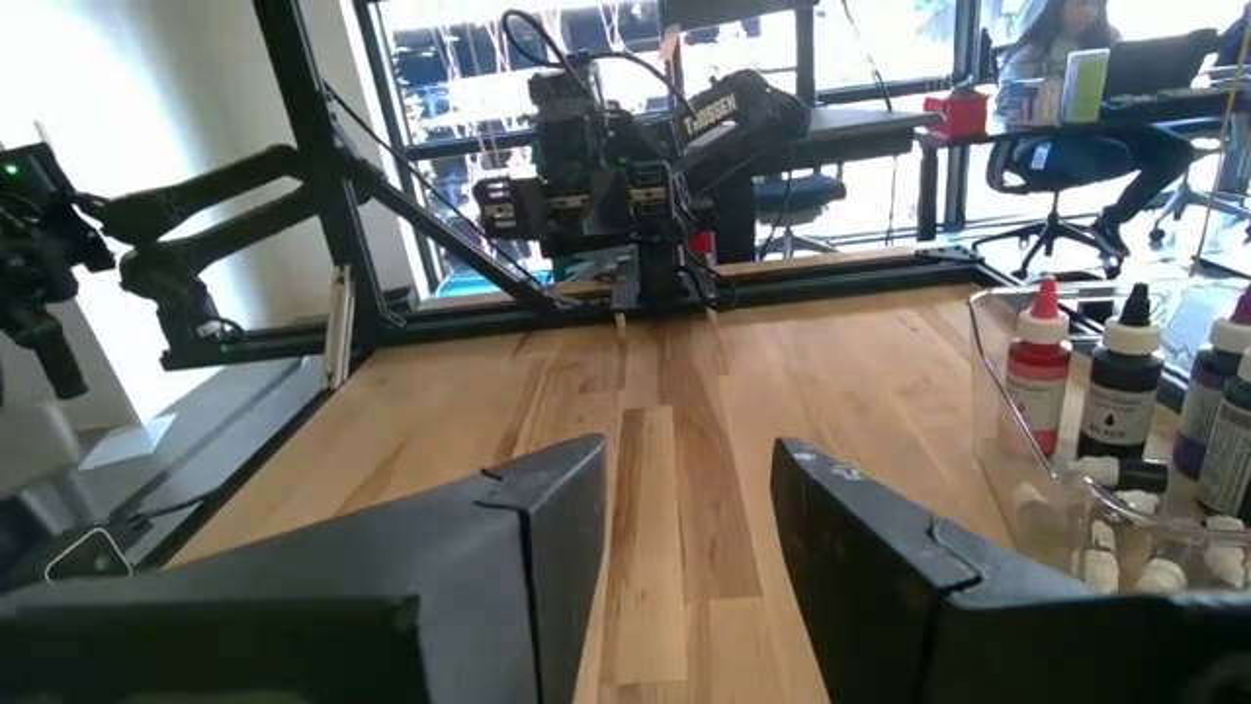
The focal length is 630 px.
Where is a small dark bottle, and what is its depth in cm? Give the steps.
Location: (1126, 364)
Endpoints: (1109, 456), (1143, 283)
Apparent size = √((1143 − 1109)² + (456 − 283)²) = 176 px
True size ≈ 10.6 cm
Distance from the camera = focal length × true size / apparent size = 630 × 10.6 / 176 = 37.9 cm
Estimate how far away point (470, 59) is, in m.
3.151
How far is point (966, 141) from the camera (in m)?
2.176
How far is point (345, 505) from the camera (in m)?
0.477
